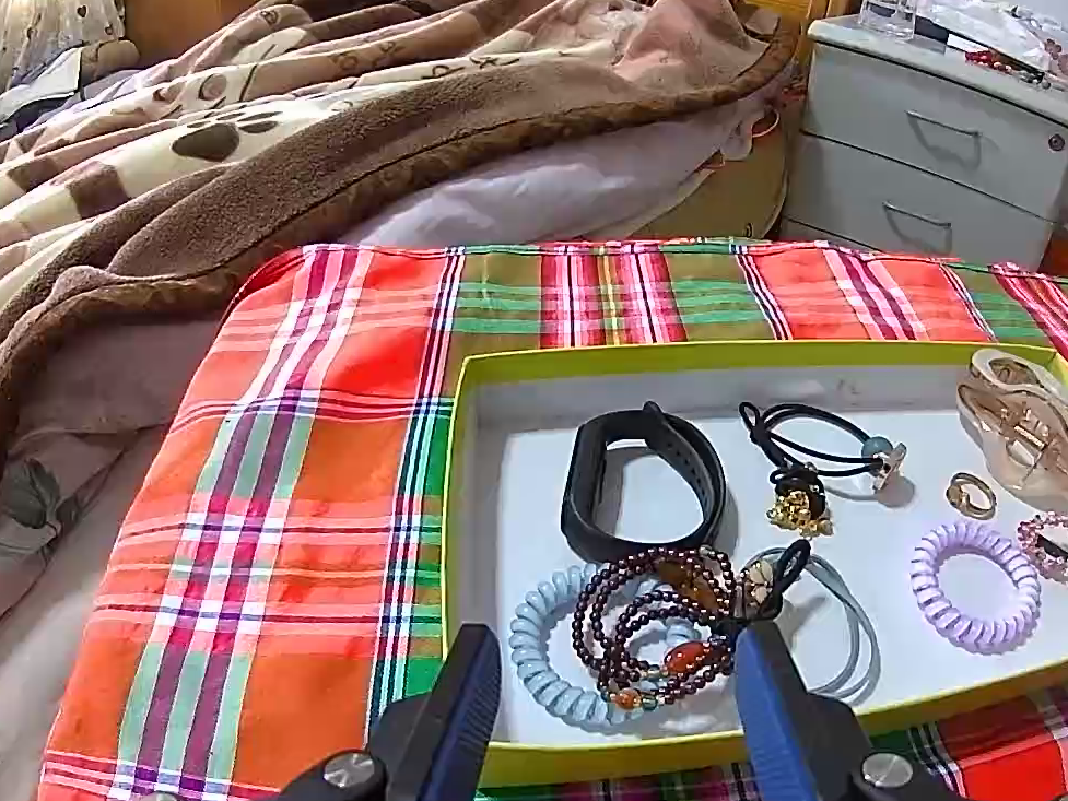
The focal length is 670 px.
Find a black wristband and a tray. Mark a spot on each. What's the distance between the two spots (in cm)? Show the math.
Black wristband: pixel (664, 433), depth: about 24.4 cm
Tray: pixel (517, 403), depth: about 25.8 cm
Gap across the image: about 5.7 cm
Depth gap = 25.8 - 24.4 = 1.4 cm
Total distance = sqrt(gap across the image^2 + depth gap^2) = sqrt(5.7^2 + 1.4^2) = 5.9 cm
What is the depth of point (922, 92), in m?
0.711
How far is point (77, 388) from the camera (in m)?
0.319
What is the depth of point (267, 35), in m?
0.922
